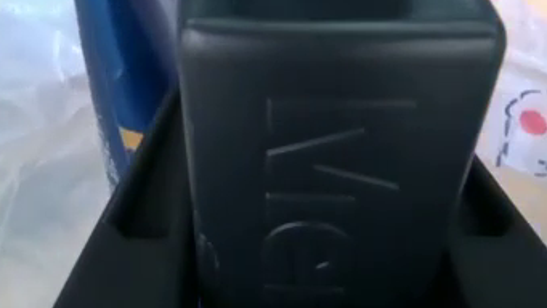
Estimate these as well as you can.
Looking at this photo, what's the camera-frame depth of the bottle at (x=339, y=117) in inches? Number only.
2.4
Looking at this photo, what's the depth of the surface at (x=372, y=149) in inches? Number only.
2.5
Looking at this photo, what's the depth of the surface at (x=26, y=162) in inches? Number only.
8.7
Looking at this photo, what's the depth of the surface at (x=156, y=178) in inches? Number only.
3.6
